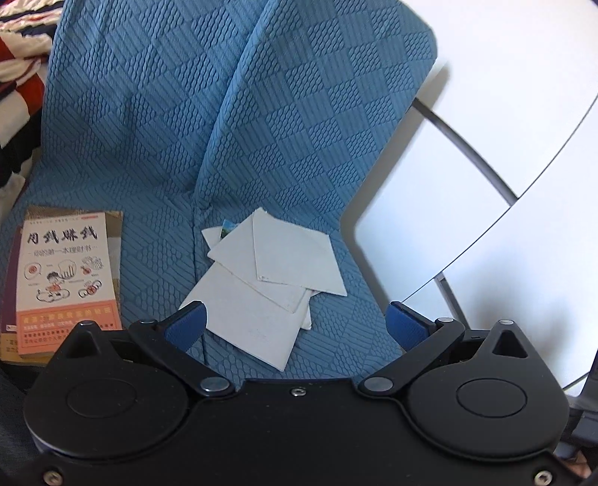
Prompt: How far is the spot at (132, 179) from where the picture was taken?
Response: The camera is separated from the spot at (132, 179) by 46.5 cm.

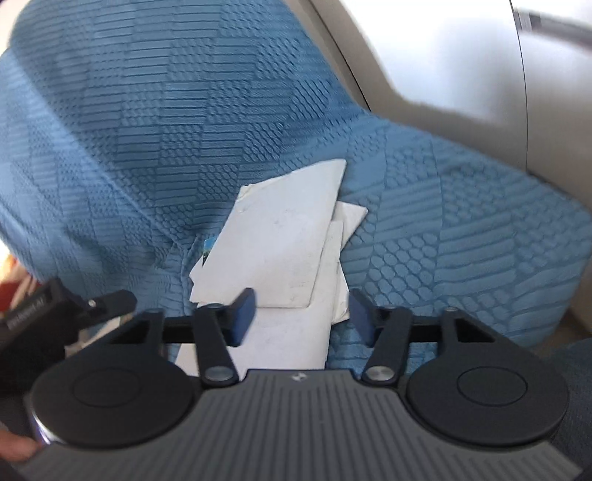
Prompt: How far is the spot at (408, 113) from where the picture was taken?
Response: The camera is separated from the spot at (408, 113) by 41.3 cm.

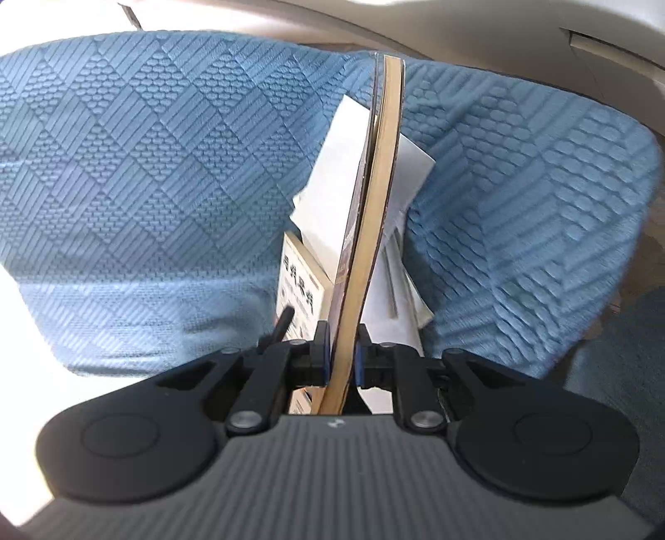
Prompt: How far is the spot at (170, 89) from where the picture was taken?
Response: The camera is separated from the spot at (170, 89) by 28.7 cm.

